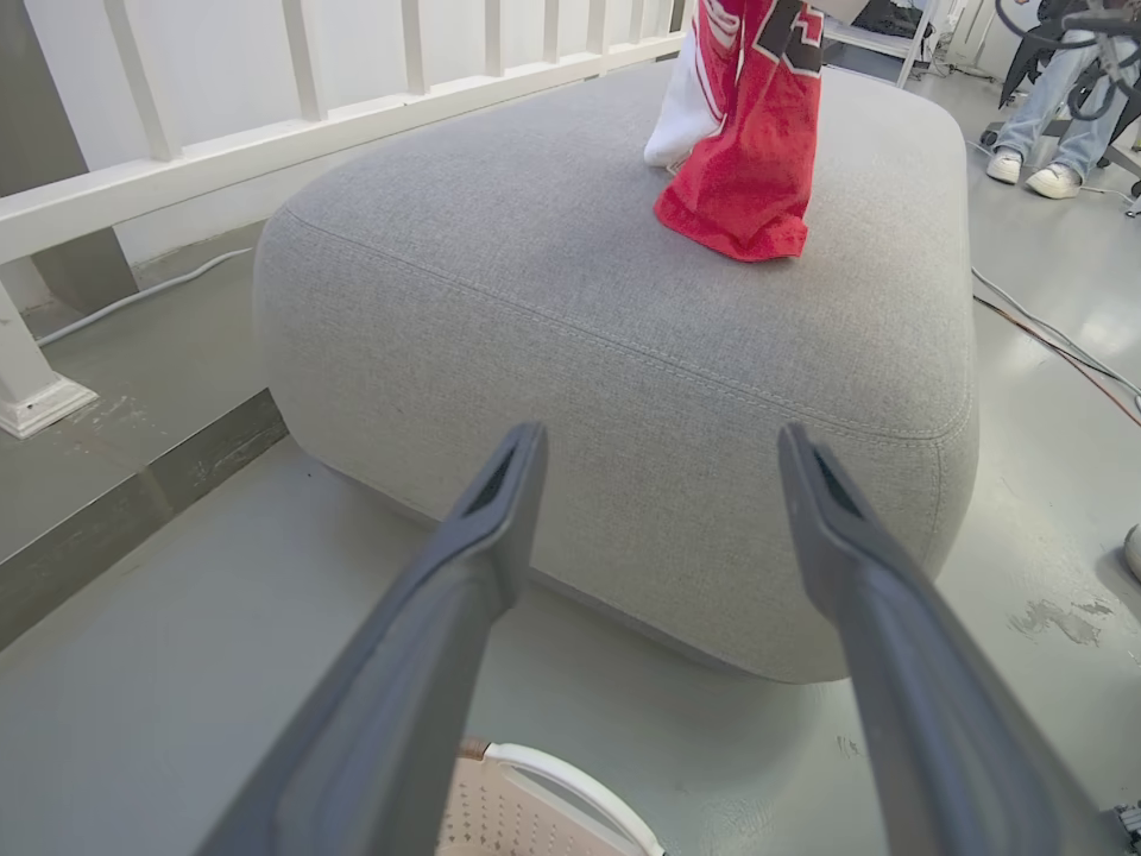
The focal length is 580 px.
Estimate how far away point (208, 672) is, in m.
0.451
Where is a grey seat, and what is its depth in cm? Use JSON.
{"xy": [596, 274], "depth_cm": 36.4}
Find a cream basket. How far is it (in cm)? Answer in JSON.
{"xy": [548, 785], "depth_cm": 34.2}
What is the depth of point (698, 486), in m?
0.343
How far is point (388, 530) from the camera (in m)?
0.577
